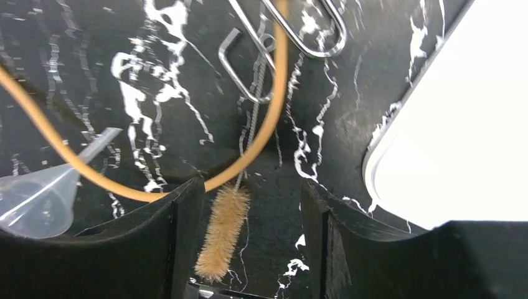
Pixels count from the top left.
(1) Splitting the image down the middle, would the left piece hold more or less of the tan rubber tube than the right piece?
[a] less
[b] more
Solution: b
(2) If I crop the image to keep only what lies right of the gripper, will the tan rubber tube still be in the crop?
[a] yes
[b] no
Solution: b
